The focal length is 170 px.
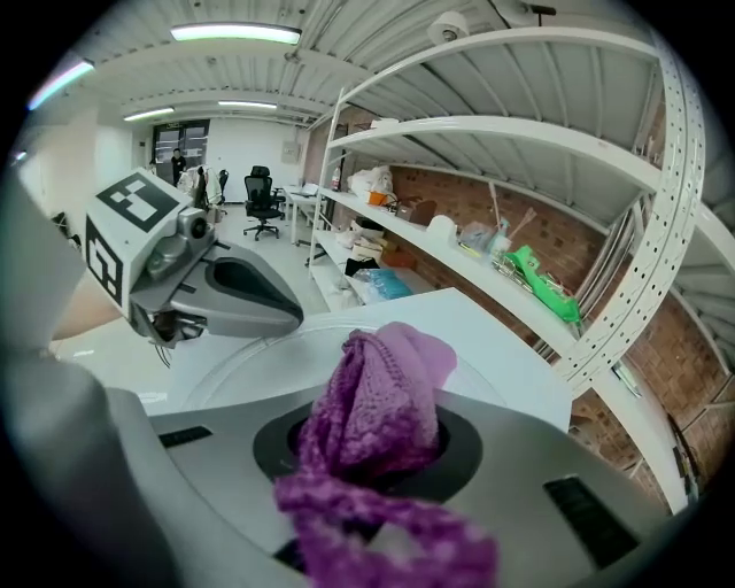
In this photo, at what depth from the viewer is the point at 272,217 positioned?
2.59 m

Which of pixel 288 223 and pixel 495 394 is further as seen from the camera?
pixel 288 223

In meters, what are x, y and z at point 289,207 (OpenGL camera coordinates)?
(-1.867, 2.028, -3.496)

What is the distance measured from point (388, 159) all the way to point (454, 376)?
1780 millimetres

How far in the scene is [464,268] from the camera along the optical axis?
1.523 ft

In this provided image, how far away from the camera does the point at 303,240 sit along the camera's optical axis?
2721mm

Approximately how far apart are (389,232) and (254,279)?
65.76 inches

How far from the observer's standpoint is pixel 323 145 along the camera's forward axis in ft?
9.73

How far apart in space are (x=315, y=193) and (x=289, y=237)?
0.89 metres

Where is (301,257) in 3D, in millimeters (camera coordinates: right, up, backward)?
(-1003, 545, -2346)

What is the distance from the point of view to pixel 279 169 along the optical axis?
4.05 m

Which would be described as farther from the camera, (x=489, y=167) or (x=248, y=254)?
(x=489, y=167)

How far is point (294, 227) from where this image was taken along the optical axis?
254.5cm

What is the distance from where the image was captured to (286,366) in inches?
5.24

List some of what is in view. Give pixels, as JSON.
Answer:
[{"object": "cloth", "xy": [379, 402]}]

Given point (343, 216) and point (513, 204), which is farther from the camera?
point (343, 216)

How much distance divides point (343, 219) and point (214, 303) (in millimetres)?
2607

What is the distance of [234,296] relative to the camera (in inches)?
4.39
